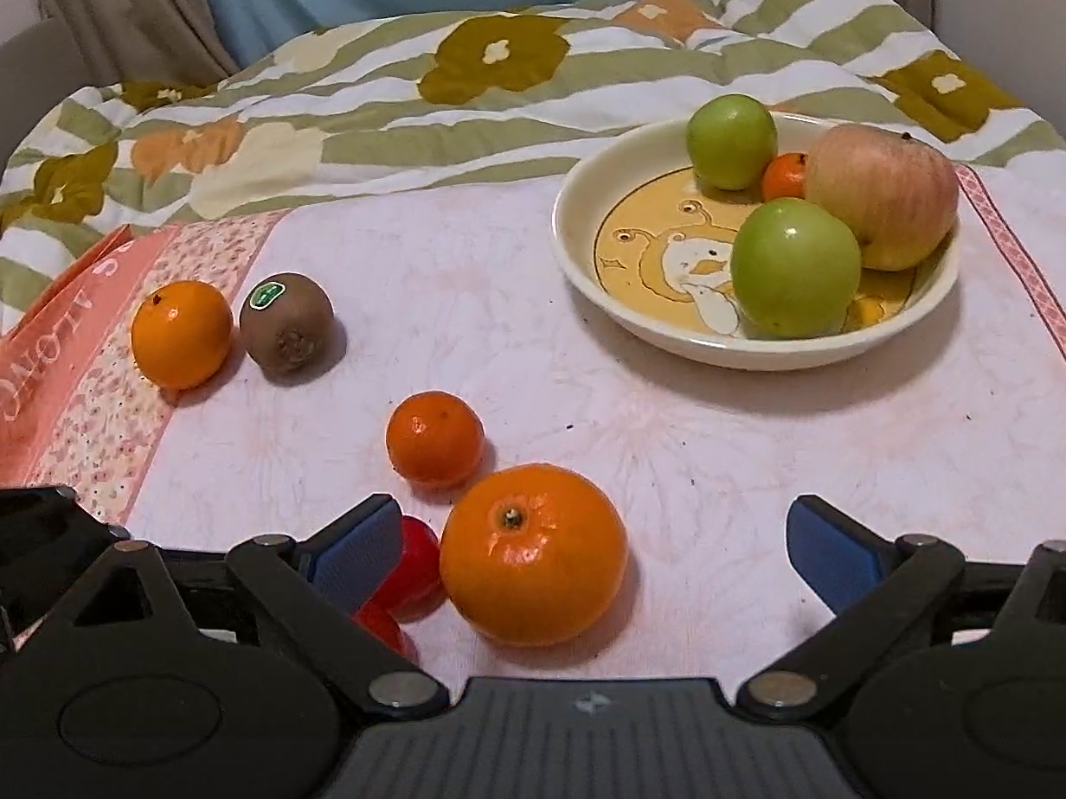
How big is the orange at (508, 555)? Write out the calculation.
Physical span ≈ 5.8 cm
Endpoints: (440, 555), (627, 555)
Span in the image = 627 - 440 = 187 px
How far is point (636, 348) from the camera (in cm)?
28.4
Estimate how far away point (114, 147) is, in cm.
90.1
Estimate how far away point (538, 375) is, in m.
0.280
